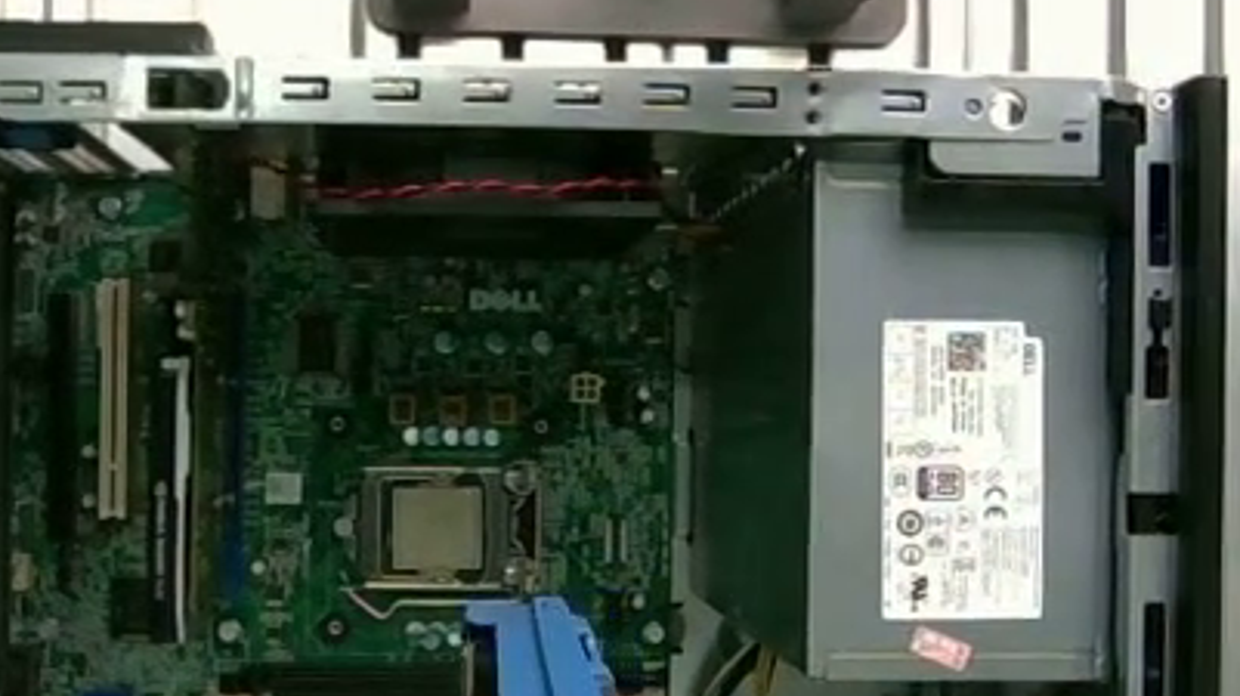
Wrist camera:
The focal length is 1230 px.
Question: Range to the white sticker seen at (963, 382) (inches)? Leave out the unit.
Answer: 12.4

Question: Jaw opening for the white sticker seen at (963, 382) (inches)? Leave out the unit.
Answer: 1.7

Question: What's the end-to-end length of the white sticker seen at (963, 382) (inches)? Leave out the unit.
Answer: 3.0

